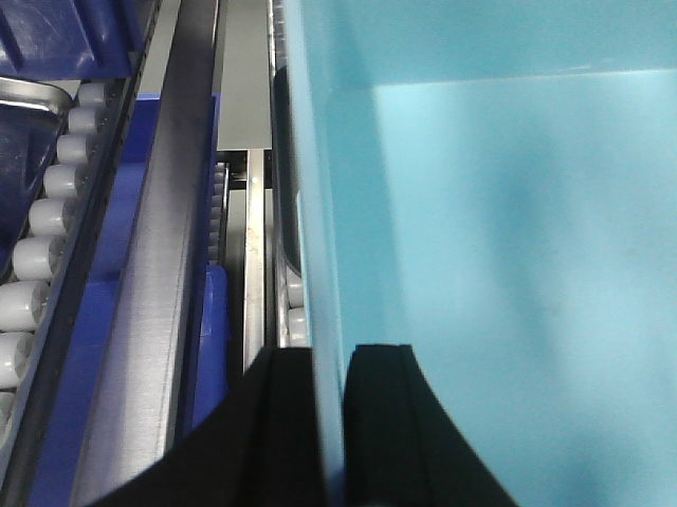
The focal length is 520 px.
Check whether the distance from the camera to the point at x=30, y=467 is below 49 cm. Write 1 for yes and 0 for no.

1

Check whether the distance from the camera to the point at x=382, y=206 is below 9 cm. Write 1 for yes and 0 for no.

0

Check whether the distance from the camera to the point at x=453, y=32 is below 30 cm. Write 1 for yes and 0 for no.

1

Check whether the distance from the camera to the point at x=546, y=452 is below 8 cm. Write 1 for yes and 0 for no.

0

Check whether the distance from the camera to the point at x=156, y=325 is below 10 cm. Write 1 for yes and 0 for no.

0

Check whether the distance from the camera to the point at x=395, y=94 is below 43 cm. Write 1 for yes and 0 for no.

1

